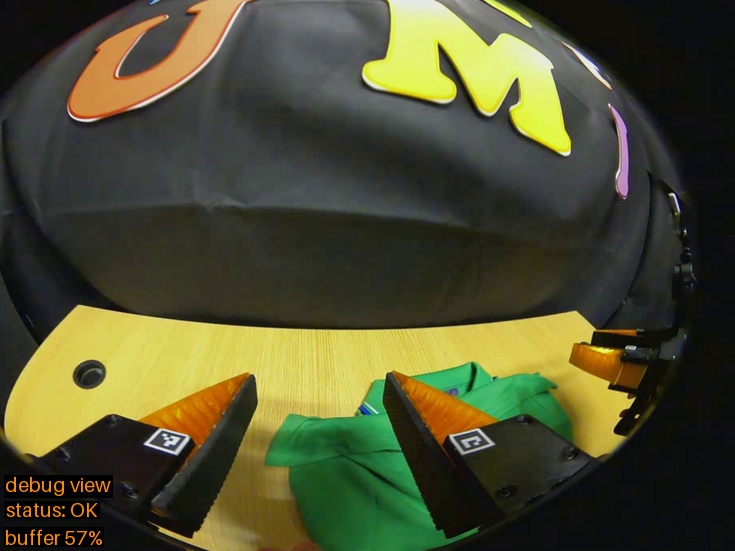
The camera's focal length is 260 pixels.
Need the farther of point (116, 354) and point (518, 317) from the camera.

point (518, 317)

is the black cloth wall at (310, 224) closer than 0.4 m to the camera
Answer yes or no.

yes

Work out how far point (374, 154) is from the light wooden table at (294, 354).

0.262 m

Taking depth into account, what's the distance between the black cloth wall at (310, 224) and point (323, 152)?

0.085 m

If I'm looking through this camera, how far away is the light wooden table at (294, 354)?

0.275 m

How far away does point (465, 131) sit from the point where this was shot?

0.234 m

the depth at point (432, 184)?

0.258 m

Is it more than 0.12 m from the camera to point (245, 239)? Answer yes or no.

yes

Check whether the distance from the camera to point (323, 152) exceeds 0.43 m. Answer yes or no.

no

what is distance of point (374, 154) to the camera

0.231 m

